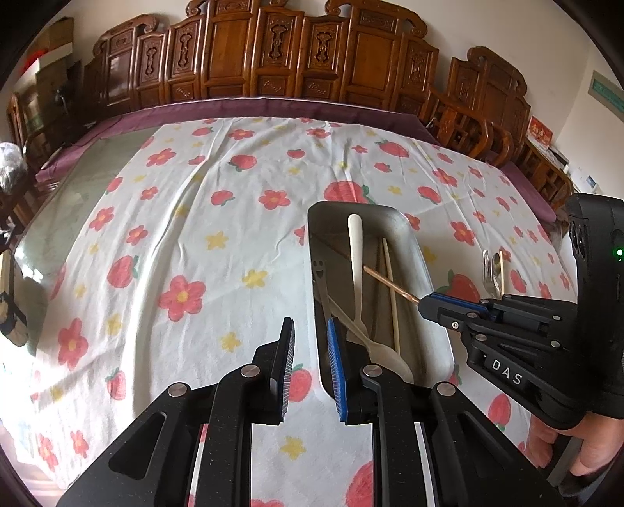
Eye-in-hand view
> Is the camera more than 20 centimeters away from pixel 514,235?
Yes
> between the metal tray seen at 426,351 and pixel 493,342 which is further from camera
The metal tray seen at 426,351 is deeper.
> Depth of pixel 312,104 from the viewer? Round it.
Depth: 89 centimeters.
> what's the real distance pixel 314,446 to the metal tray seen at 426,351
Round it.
They're about 14 centimeters apart.
